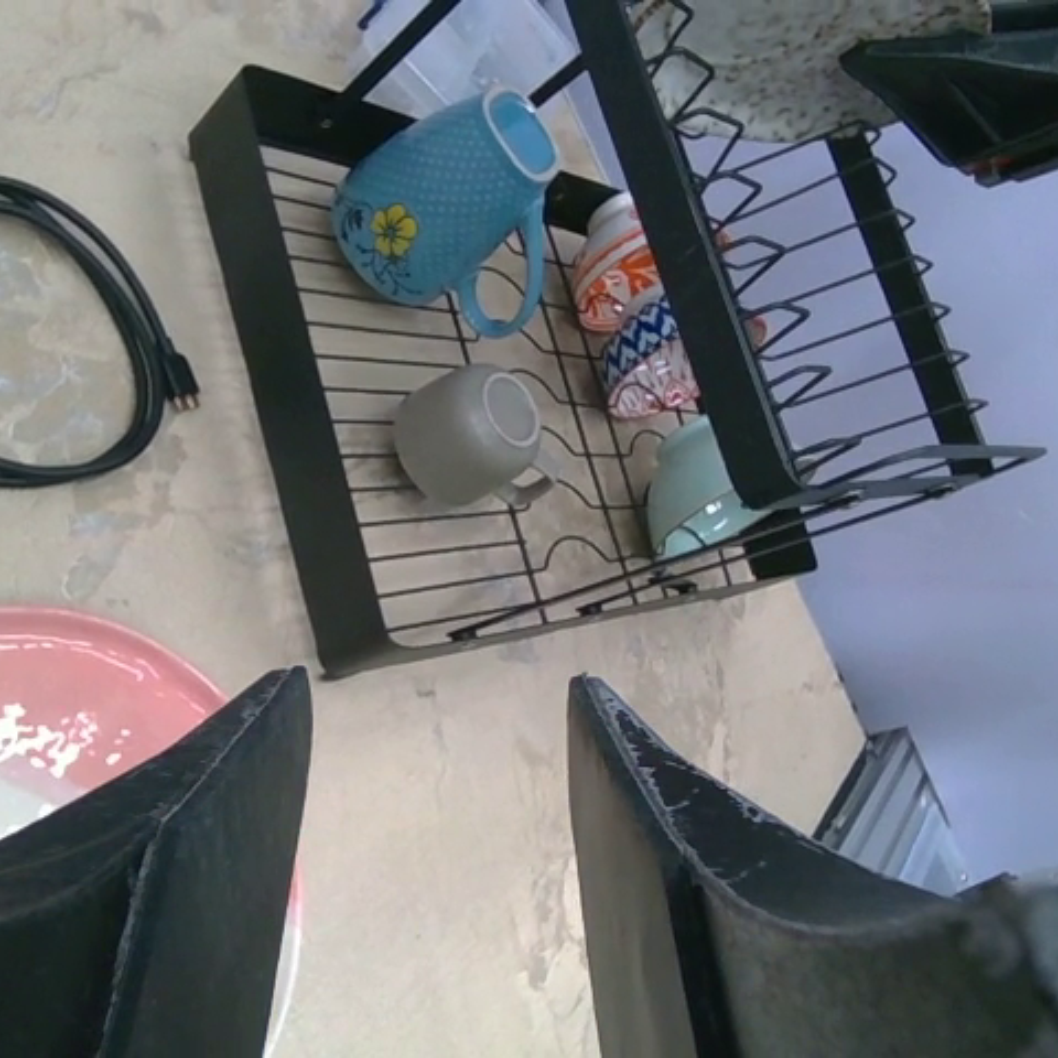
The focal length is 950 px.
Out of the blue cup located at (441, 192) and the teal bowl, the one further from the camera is the teal bowl.
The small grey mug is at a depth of 46.3 centimetres.
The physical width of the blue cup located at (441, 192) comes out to 10.7 centimetres.
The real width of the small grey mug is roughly 7.4 centimetres.
